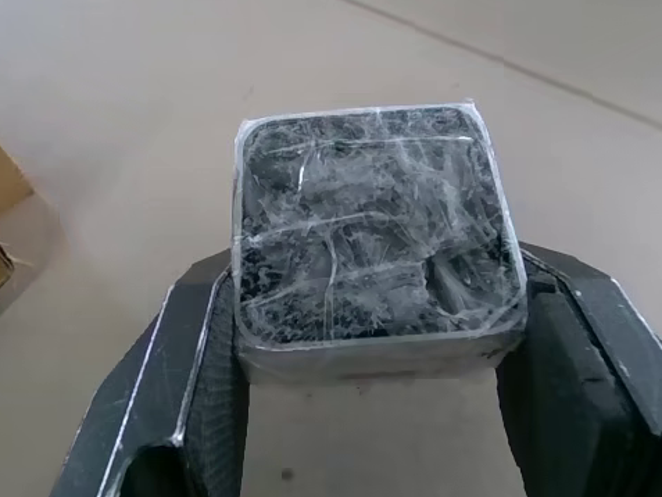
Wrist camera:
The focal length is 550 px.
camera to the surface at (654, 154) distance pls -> The depth is 0.139 metres.
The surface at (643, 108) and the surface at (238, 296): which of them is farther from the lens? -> I think the surface at (643, 108).
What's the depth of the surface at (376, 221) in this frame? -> 0.082 metres from the camera.
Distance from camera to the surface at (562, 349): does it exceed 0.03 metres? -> Yes
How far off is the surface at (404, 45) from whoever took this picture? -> I'd estimate 0.160 metres.
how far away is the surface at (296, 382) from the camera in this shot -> I'd estimate 0.080 metres.
